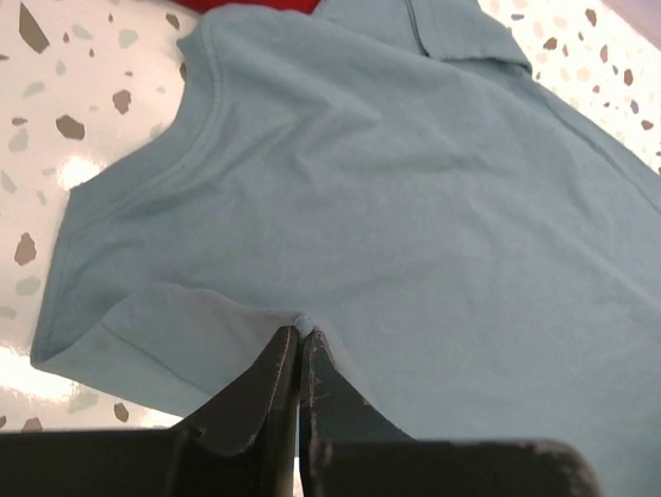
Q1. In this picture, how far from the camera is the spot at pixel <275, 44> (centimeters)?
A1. I'd estimate 35.1 cm.

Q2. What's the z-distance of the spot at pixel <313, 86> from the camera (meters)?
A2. 0.376 m, roughly.

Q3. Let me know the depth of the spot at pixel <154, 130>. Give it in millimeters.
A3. That's 331 mm.

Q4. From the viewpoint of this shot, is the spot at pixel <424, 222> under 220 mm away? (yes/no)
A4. no

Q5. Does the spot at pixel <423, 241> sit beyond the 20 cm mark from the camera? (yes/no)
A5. yes

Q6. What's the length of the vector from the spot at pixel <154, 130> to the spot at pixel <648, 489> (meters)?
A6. Somewhere around 0.601 m.

